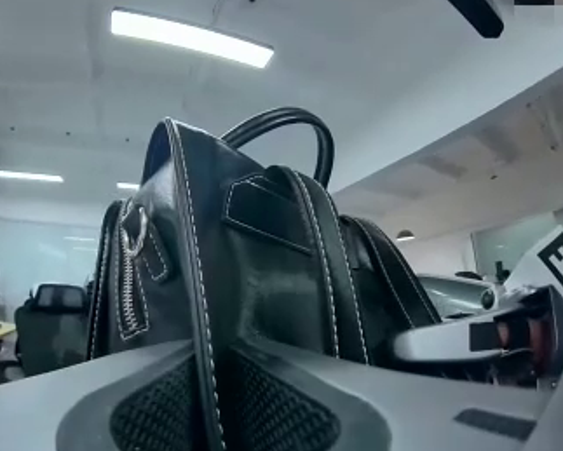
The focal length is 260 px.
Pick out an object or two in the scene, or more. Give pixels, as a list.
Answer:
- backpack (257, 262)

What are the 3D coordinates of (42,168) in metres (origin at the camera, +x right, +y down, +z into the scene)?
(-4.670, -1.128, 3.768)

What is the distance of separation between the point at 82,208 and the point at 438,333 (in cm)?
595.6

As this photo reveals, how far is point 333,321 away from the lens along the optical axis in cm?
15.2

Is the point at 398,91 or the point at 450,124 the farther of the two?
the point at 398,91

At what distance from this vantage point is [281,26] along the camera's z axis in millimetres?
2427

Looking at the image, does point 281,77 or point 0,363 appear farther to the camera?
point 281,77

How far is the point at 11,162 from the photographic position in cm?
335.4

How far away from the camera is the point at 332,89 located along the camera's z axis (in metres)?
3.47

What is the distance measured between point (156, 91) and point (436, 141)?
3375 mm

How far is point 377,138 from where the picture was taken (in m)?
2.80

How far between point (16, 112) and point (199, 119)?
3072 mm

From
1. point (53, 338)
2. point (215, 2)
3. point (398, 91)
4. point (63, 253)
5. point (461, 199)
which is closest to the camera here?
point (53, 338)

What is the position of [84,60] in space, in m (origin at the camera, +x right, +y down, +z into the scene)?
(-2.263, -2.024, 2.218)

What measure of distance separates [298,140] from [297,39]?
1.54m

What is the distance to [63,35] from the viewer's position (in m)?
1.81

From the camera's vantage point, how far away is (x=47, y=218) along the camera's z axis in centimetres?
391.0

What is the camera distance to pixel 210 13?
2.12 m
